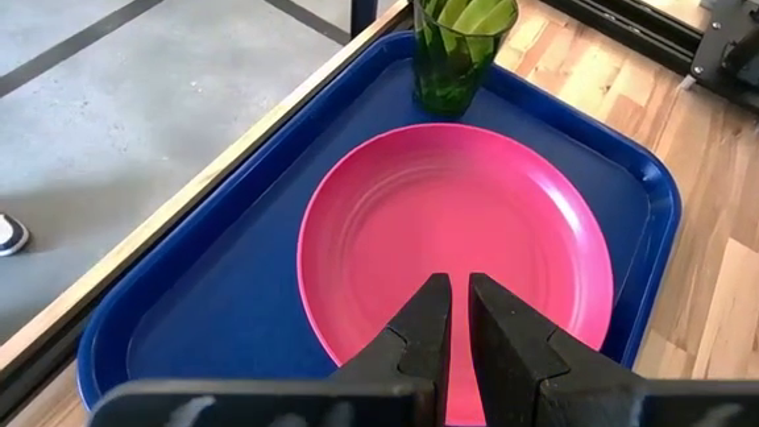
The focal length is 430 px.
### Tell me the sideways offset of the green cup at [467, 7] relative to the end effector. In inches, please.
right: 1.1

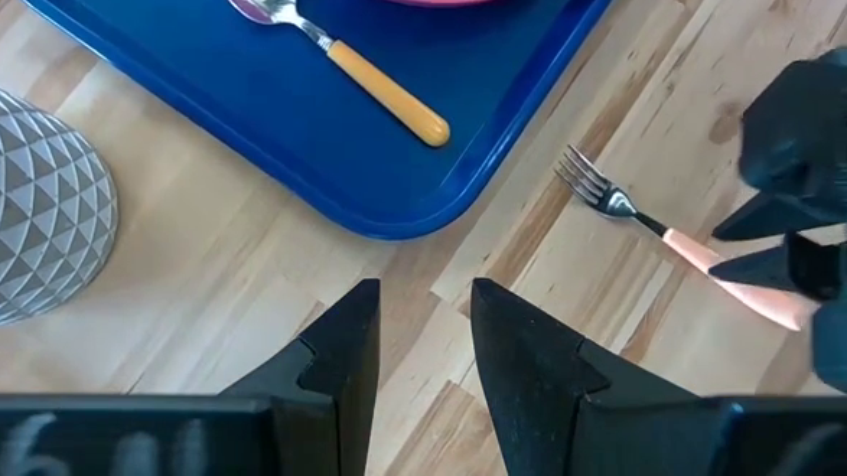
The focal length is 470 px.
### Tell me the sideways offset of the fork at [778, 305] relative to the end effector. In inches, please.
right: 10.6

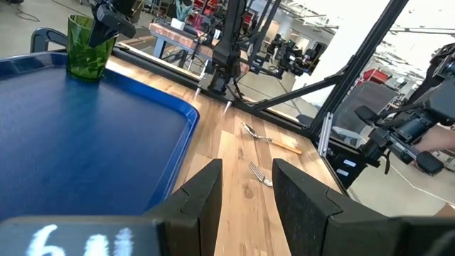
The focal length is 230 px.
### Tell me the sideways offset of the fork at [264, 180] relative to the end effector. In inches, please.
right: 2.3

